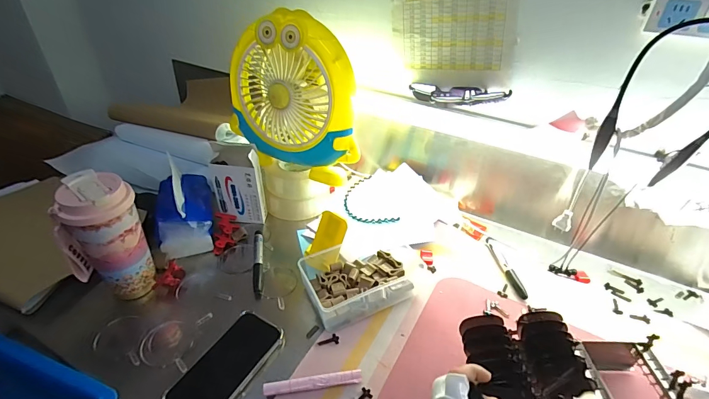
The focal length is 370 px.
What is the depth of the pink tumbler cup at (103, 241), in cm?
52.8
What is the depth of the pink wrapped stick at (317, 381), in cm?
47.0
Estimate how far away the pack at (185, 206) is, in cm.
65.9
